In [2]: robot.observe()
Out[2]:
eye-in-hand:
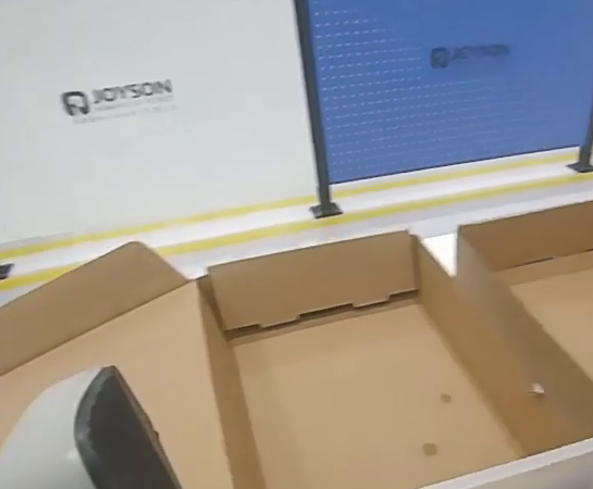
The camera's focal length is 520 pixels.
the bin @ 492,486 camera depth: 0.24 meters
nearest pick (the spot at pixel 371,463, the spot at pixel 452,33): the spot at pixel 371,463
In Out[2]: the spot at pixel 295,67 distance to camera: 2.42 meters
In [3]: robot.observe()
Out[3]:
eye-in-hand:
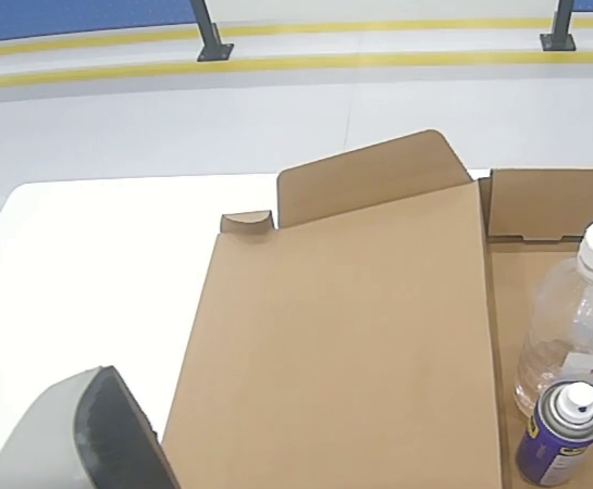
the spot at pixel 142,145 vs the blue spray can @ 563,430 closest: the blue spray can @ 563,430
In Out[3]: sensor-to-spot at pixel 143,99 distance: 2.45 meters
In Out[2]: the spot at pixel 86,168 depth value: 2.46 meters
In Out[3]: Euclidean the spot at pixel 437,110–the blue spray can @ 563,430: 1.94 meters
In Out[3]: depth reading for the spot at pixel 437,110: 2.08 meters
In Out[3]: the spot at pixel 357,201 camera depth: 0.52 meters
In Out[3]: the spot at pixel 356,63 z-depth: 2.37 meters
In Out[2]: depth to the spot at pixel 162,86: 2.36 meters
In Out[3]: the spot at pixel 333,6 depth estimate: 2.47 meters
